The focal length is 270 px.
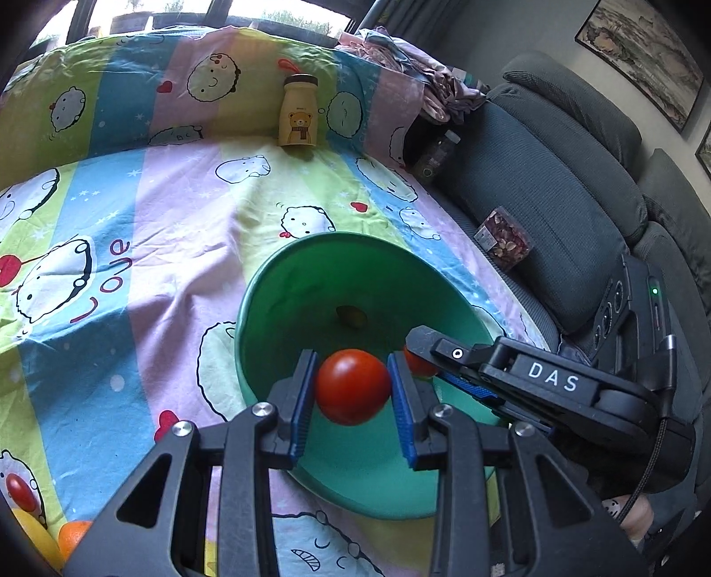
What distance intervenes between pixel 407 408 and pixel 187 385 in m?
0.15

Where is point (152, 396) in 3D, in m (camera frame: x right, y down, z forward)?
(-0.140, 0.073, 0.138)

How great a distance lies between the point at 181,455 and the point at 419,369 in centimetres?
13.3

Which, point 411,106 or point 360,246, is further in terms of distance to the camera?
point 411,106

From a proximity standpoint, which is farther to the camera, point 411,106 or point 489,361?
point 411,106

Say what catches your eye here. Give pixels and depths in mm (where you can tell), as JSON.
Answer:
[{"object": "yellow bear-print bottle", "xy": [299, 111], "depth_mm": 373}, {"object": "yellow fruit", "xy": [33, 533]}, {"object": "green plastic bowl", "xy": [285, 289], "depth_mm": 201}, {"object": "red tomato", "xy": [353, 386], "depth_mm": 96}, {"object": "snack box", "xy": [505, 238], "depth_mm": 520}, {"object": "grey sofa", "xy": [556, 178], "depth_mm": 534}]

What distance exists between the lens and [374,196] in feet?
1.44

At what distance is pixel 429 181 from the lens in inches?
25.47

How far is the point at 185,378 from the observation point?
14.9 centimetres

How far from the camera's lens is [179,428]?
0.203ft

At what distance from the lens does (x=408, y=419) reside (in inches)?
2.92

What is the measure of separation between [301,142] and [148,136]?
0.27 meters

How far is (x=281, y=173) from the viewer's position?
35.4 cm

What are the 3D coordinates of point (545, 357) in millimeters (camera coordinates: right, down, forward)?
(67, 24, 78)

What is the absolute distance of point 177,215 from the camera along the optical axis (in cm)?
23.6

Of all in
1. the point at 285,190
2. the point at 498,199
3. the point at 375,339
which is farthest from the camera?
the point at 498,199

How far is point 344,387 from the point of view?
96 millimetres

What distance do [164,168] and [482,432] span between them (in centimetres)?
39.4
